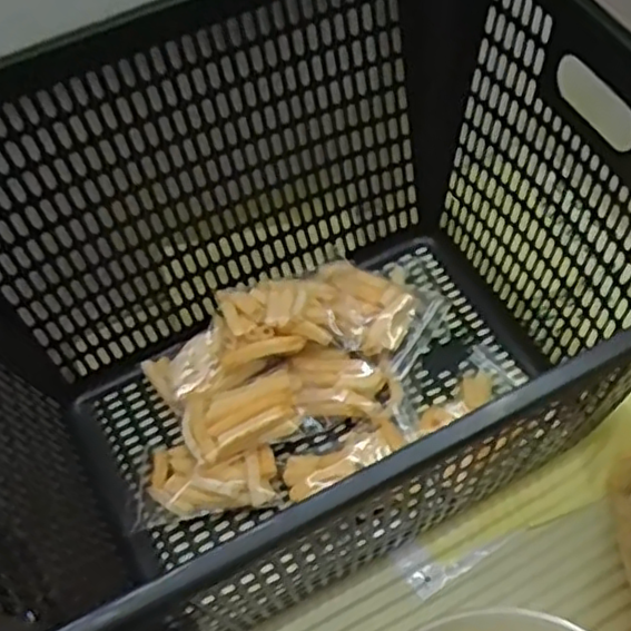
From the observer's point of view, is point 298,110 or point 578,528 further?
point 298,110

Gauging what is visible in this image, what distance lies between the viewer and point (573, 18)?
597 millimetres

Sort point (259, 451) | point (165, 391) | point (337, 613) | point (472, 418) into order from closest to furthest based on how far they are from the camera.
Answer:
point (472, 418) < point (337, 613) < point (259, 451) < point (165, 391)

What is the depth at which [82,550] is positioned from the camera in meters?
0.668

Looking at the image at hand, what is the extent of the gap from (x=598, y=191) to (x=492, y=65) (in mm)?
159

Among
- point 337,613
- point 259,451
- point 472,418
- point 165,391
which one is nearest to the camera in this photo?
point 472,418

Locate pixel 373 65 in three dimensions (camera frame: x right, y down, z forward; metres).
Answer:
(0.057, -0.224, 0.740)

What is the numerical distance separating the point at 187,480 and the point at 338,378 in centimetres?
18.0

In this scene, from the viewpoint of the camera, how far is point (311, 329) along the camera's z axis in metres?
0.751

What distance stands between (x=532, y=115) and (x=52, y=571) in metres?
0.591

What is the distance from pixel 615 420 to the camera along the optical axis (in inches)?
27.75

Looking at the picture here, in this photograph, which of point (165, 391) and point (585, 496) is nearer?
point (585, 496)

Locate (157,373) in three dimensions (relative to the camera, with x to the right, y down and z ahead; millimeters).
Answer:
(-161, 65, 798)

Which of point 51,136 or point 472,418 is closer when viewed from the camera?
point 472,418

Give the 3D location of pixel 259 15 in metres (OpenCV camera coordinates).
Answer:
(-0.041, -0.237, 0.670)

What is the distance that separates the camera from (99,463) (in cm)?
77.0

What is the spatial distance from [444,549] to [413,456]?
32.2 cm

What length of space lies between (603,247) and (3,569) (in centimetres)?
59.0

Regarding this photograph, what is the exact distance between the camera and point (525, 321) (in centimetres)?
76.8

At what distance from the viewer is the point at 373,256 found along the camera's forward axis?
87.5cm

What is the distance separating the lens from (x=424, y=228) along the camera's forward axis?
34.11 inches

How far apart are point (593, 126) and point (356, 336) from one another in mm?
280

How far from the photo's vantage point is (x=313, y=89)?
0.734 meters
